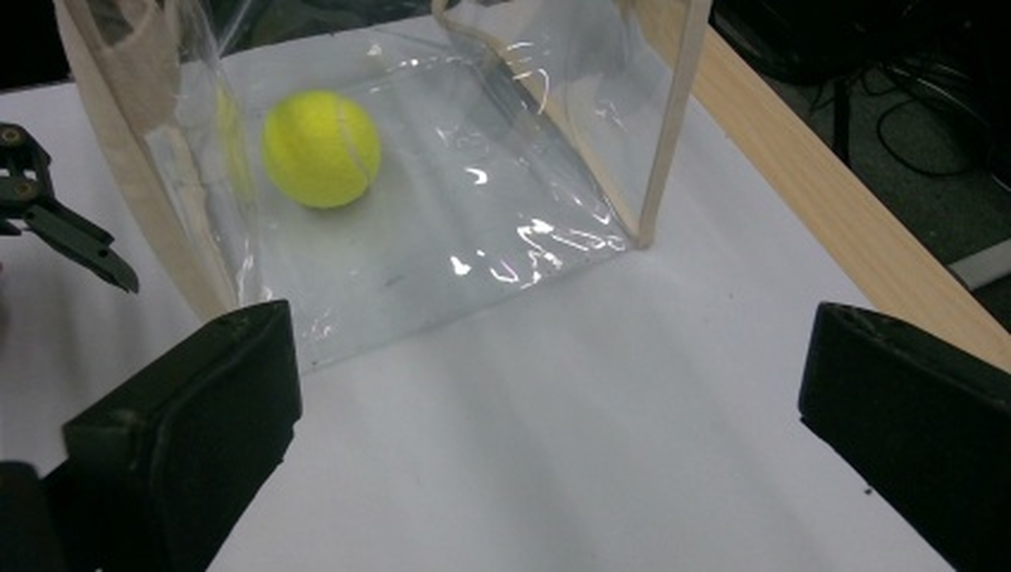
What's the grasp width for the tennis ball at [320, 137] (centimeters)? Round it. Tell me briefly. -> The width of the tennis ball at [320, 137] is 7 centimeters.
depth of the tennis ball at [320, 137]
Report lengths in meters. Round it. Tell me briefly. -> The tennis ball at [320, 137] has a depth from the camera of 0.28 meters.
